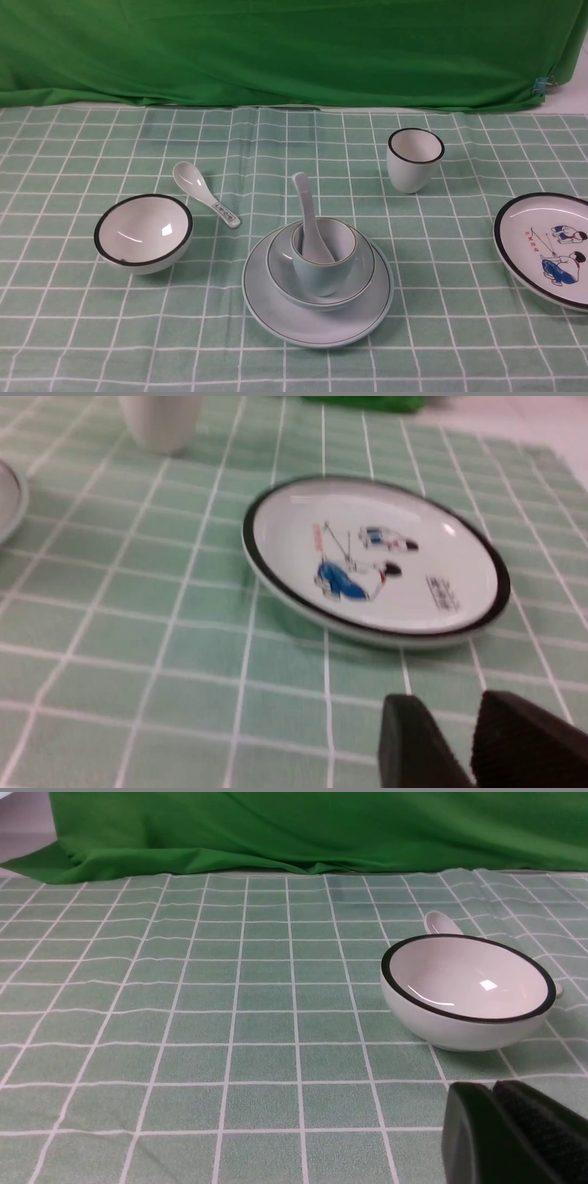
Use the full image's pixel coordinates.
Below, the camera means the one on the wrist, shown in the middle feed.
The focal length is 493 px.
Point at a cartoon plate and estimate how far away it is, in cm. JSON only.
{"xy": [375, 554], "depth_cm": 37.3}
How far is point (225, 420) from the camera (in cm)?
51.6
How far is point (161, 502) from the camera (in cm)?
38.7
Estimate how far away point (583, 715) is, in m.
0.295
